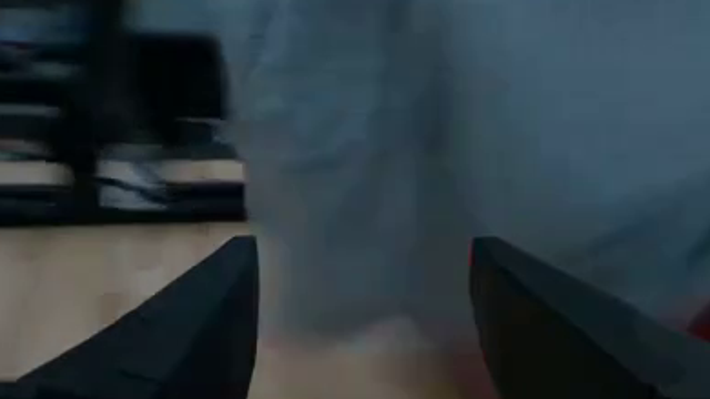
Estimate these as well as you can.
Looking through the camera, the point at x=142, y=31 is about ninety-four centimetres away.
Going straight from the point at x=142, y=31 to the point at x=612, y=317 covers ninety-nine centimetres.
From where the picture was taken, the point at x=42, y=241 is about sixty centimetres away.
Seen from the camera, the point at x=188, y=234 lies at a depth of sixty-five centimetres.
